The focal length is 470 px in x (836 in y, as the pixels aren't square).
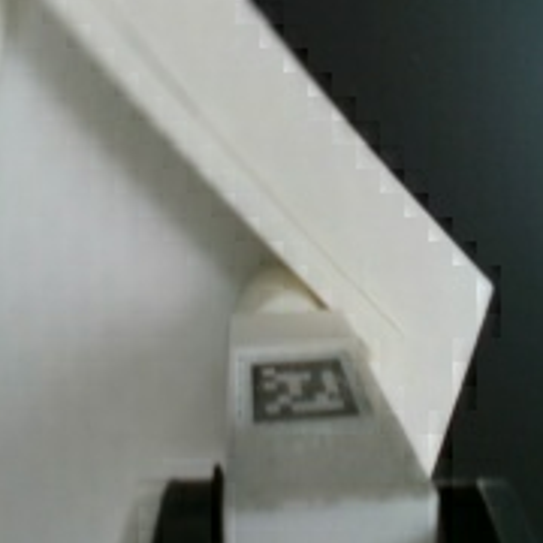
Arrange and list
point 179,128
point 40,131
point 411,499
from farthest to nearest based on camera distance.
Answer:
point 40,131 > point 179,128 > point 411,499

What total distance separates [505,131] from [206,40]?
10.4cm

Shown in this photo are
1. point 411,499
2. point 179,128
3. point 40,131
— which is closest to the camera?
point 411,499

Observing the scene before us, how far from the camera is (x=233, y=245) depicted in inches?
6.10

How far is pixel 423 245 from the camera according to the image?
133 mm

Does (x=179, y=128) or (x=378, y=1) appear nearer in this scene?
(x=179, y=128)

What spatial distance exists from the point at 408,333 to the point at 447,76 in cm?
5.6

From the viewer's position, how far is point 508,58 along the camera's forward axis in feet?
0.524

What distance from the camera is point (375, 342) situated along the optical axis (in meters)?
0.135

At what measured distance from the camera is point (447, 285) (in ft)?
0.443

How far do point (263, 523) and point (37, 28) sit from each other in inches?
4.71

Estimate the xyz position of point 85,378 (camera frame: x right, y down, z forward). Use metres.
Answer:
(-0.059, 0.019, 0.156)

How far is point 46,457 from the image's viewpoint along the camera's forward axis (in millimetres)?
157

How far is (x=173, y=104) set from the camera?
0.126 m

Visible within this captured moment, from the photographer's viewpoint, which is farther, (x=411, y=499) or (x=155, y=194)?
(x=155, y=194)

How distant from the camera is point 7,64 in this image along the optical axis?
0.479ft

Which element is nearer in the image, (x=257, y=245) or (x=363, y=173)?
(x=363, y=173)

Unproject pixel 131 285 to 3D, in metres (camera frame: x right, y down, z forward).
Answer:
(-0.045, 0.002, 0.154)

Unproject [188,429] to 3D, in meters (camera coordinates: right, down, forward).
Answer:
(-0.027, 0.029, 0.159)

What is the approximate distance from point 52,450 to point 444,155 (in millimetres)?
141

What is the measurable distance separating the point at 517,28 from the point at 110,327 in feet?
0.481

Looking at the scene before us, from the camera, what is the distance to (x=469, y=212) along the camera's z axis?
163 mm

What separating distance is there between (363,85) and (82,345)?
10.3 cm
